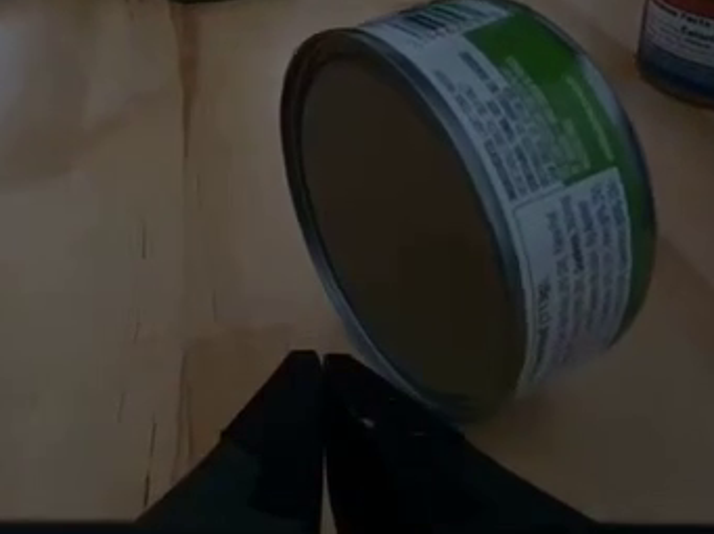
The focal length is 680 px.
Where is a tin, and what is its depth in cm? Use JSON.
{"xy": [470, 181], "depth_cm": 9.8}
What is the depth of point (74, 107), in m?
0.310
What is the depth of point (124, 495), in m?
0.154
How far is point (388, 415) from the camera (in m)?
0.081
